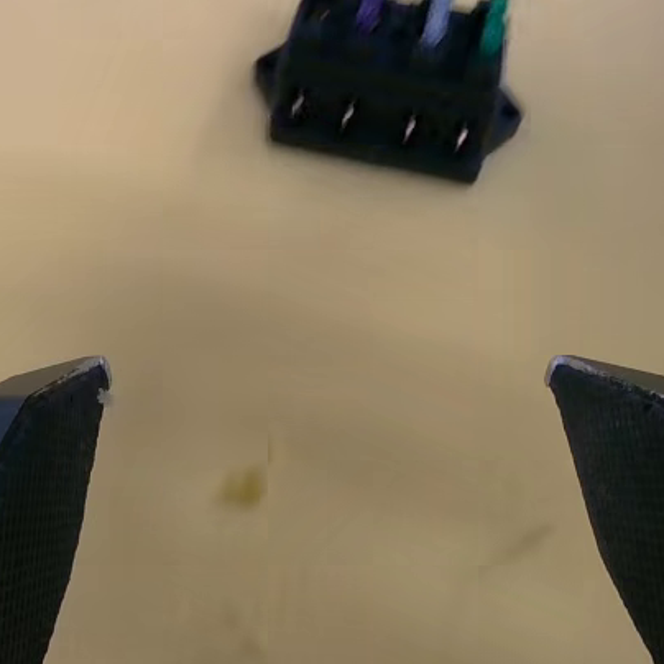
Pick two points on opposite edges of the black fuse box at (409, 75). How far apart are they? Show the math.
True span ~ 6.8 cm
Edges: (265, 54), (504, 90)
Span in pixels = sqrt((504 - 265)**2 + (90 - 54)**2) = 242 px
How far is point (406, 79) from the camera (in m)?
0.161
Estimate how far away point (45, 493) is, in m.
0.076
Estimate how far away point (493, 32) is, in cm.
16.0
